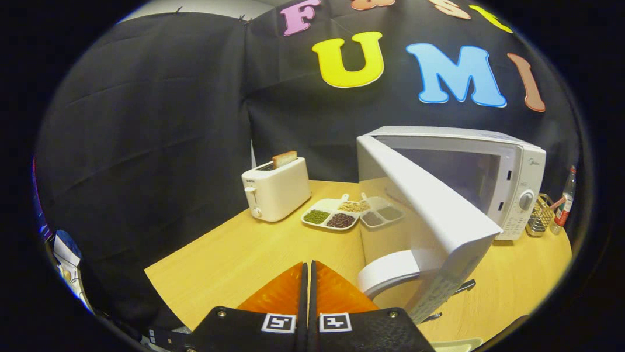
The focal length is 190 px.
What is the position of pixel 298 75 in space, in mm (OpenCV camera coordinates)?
(-65, -532, 763)

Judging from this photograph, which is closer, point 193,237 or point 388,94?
point 388,94

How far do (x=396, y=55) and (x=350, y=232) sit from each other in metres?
0.73

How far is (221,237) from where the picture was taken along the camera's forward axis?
48.0 centimetres

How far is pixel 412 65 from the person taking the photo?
525mm

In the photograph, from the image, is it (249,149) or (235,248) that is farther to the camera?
(249,149)

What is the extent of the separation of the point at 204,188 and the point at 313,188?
496mm

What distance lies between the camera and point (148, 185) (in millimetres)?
562

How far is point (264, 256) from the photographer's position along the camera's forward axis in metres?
0.37

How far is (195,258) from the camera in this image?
389 millimetres

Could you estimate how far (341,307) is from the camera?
0.08m

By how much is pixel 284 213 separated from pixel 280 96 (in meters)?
0.64

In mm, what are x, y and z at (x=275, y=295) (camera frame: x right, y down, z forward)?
(-22, 78, 88)

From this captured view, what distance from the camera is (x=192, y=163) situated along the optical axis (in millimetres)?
725

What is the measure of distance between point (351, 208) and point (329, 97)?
20.60 inches

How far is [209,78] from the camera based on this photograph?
72.3 cm

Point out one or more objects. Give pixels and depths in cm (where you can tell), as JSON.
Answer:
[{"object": "wooden table", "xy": [238, 256], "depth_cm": 38.0}, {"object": "wire basket", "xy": [541, 216]}, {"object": "microwave door handle", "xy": [389, 271]}, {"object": "bottle", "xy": [567, 204]}, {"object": "toaster", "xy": [277, 189], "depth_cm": 49.7}]

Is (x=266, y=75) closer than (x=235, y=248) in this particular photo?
No
